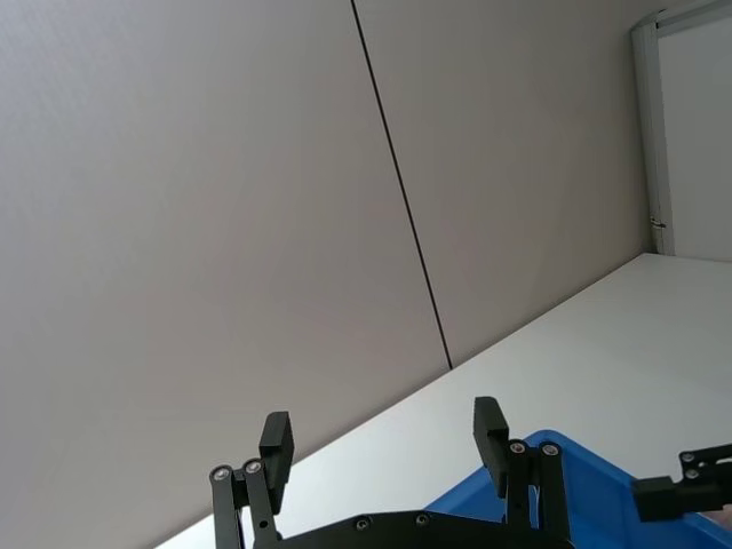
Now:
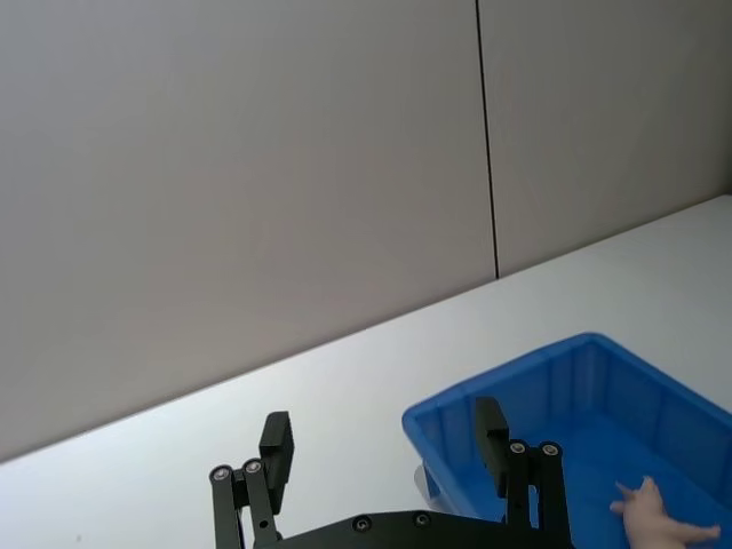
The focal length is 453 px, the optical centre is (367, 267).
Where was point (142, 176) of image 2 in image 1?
[68, 333]
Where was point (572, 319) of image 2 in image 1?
[526, 405]
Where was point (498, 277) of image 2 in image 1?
[451, 367]
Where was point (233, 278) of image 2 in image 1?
[178, 420]
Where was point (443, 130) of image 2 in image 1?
[372, 239]
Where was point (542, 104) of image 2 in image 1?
[461, 201]
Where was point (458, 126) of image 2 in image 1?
[386, 233]
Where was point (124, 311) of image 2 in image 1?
[55, 480]
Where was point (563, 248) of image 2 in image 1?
[507, 328]
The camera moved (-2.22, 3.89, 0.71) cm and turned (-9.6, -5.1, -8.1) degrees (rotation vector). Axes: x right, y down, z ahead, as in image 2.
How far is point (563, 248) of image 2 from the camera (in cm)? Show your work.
Match in image 1: (507, 328)
Lens distortion: small
Corrected for the turn = (507, 328) rotated by (9.6, 5.1, 8.1) degrees = (546, 275)
Shift in y = 275 - 248 = 27 px
Pixels from centre = 275 - 267 = 8 px
Depth = (focal length * move down - pixels from centre * move ahead) / shift = (453 * 3.89 - 8 * 0.71) / 27 = (1762.17 - 5.68) / 27 = 1756.49 / 27 = 65.1 cm
